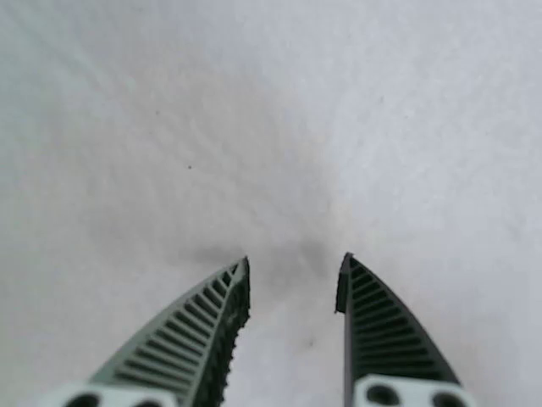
Prompt: Checking: how far is the spot at pixel x=531, y=355 from my camera right now?
Response: 14.7 cm

Prompt: Checking: how far is the spot at pixel x=31, y=170 from my camera right now?
Response: 13.2 cm

Prompt: How far into the scene is the spot at pixel x=48, y=373, counting from the camera?
Response: 14.1 cm

Prompt: Estimate how far from the lens the spot at pixel x=474, y=218 is.
Response: 13.8 cm

Prompt: From where this photo was taken, how far away is the spot at pixel x=329, y=316?
Response: 14.3 cm

Prompt: What depth would a depth sensor at the camera report for the spot at pixel x=392, y=223?
Response: 13.7 cm

Prompt: How far would I have to move to get from the spot at pixel x=474, y=218 to the spot at pixel x=531, y=355 in a straight line?
Response: 6.1 cm

